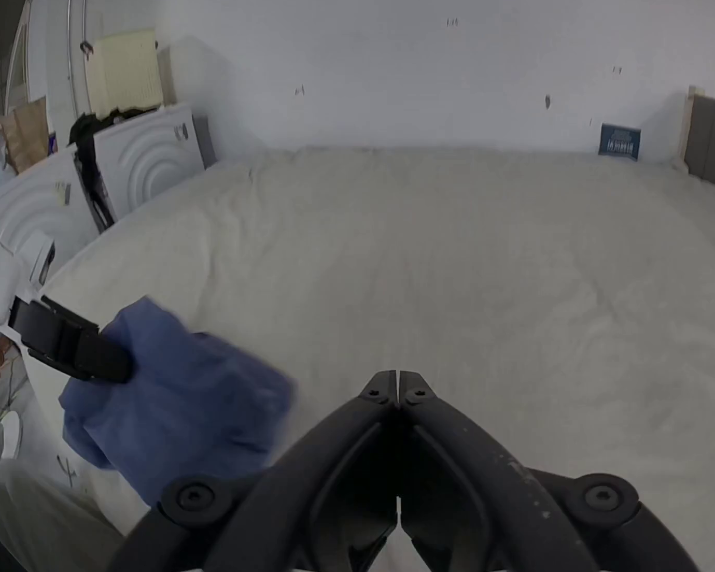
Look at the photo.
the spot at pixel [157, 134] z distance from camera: 102.2 centimetres
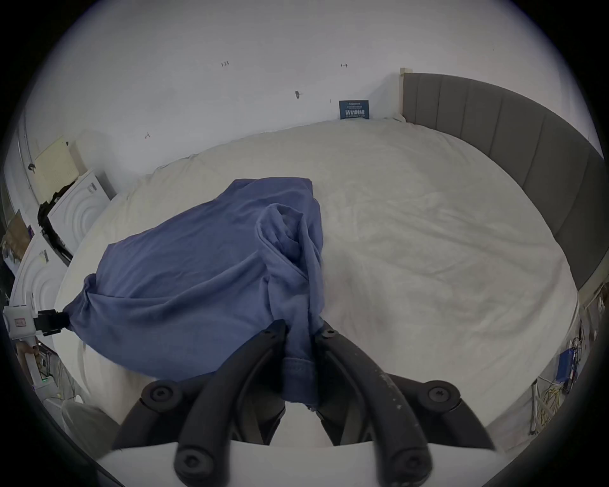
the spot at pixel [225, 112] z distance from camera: 76.0 centimetres
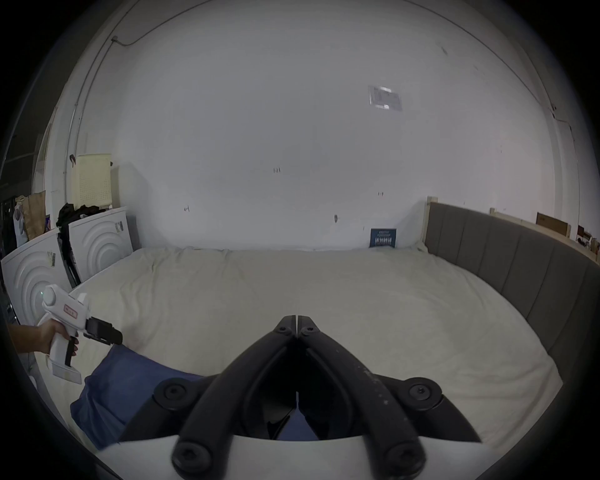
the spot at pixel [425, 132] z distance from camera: 82.9 centimetres
